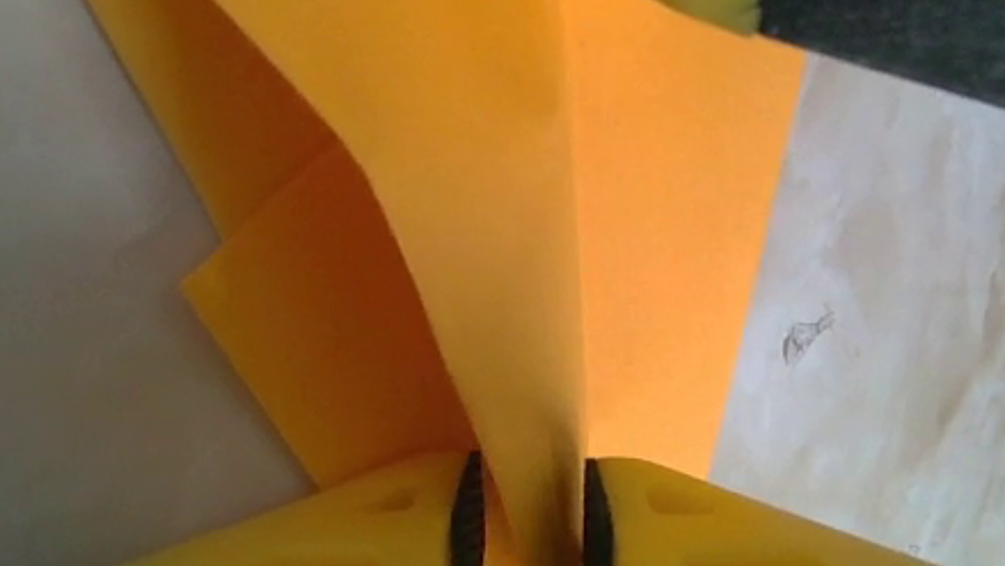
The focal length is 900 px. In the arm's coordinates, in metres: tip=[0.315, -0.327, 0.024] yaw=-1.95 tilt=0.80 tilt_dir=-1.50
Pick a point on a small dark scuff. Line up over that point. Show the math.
Small dark scuff: pixel (811, 337)
Where the gripper would land: (535, 499)
Error right in the image ~ 0.066 m
Error up in the image ~ 0.002 m
Image right, in the arm's axes = (cos(yaw), sin(yaw)) = (cos(-1.95), sin(-1.95)) = (-0.370, -0.929)
Image up, in the arm's axes = (-sin(yaw), cos(yaw)) = (0.929, -0.370)
Move = error right * image right + error up * image up = 0.066 * (-0.370, -0.929) + 0.002 * (0.929, -0.370) = (-0.023, -0.062) m
New position = tip + move = (0.315, -0.327) + (-0.023, -0.062) = (0.292, -0.389) m
Length of the move = sqrt((-0.023)**2 + (-0.062)**2) = 0.066 m
Already lined up (within 0.02 m)? 0.066 >= 0.02, so no
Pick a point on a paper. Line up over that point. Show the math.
Paper: pixel (477, 120)
Where the gripper would land: (535, 499)
Error right in the image ~ -0.004 m
Error up in the image ~ 0.039 m
Image right, in the arm's axes = (cos(yaw), sin(yaw)) = (cos(-1.95), sin(-1.95)) = (-0.370, -0.929)
Image up, in the arm's axes = (-sin(yaw), cos(yaw)) = (0.929, -0.370)
Move = error right * image right + error up * image up = -0.004 * (-0.370, -0.929) + 0.039 * (0.929, -0.370) = (0.038, -0.011) m
New position = tip + move = (0.315, -0.327) + (0.038, -0.011) = (0.353, -0.338) m
Length of the move = sqrt(0.038**2 + (-0.011)**2) = 0.040 m
Already lined up (within 0.02 m)? 0.040 >= 0.02, so no
